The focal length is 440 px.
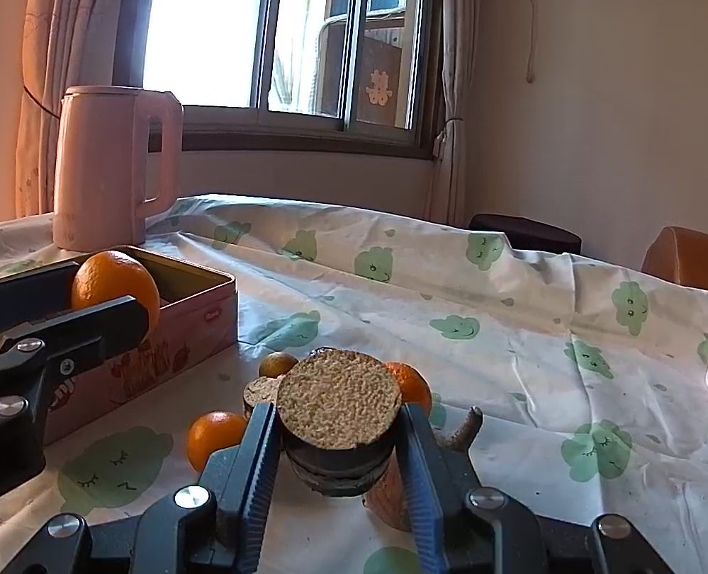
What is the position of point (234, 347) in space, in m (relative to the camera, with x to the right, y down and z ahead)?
(-0.086, 0.044, 0.304)

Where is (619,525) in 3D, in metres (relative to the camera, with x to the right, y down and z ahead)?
(0.052, 0.045, 0.063)

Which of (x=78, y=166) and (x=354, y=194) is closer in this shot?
(x=78, y=166)

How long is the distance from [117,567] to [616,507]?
222 mm

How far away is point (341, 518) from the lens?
0.555 feet

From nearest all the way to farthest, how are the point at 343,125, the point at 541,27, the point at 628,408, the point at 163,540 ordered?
the point at 163,540
the point at 628,408
the point at 343,125
the point at 541,27

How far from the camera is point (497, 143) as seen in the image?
8.044 feet

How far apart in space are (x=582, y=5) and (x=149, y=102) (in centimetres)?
257.2

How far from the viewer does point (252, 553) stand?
7.0cm

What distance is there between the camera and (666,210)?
1899mm

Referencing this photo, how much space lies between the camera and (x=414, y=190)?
2.359 metres

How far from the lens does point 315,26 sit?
5.495 ft

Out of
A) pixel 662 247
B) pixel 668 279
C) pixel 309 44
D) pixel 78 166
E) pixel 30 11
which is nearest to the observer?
pixel 78 166

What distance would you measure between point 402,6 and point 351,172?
1.108m

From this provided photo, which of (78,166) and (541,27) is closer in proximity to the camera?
(78,166)

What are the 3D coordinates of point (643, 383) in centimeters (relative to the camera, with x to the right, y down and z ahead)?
(24.7, 7.9, 30.3)

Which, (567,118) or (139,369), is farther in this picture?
(567,118)

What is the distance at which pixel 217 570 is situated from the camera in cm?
6.2

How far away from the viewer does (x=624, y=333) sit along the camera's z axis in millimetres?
378

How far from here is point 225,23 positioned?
134.0cm

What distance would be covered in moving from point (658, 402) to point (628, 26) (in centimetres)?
252.5

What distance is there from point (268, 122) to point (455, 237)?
4.315ft

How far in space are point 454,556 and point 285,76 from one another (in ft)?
6.064
